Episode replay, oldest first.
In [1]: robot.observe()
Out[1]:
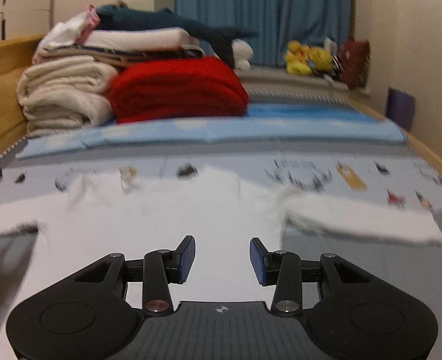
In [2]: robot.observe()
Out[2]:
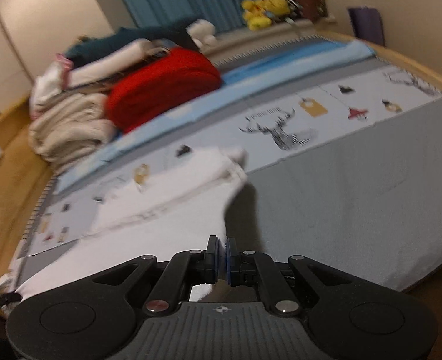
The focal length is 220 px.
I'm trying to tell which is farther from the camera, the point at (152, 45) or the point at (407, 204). The point at (152, 45) is farther.
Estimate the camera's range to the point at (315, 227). It's roughly 374 mm from the lens.
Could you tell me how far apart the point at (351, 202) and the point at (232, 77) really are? That's roughly 927 mm.
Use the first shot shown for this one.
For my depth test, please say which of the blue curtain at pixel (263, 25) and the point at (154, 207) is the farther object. The blue curtain at pixel (263, 25), it's more distant.
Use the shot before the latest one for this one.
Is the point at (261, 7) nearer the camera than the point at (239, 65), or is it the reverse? The point at (239, 65) is nearer.
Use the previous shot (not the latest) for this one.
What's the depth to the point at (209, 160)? Looks like 604 mm.
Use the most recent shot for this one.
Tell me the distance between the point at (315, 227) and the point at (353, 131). It's about 307 mm.
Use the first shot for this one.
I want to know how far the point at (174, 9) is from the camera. I'd estimate 1493 mm.
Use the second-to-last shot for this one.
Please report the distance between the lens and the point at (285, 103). Somewhere near 1119 mm.
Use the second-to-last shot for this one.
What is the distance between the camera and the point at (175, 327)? About 47 mm.
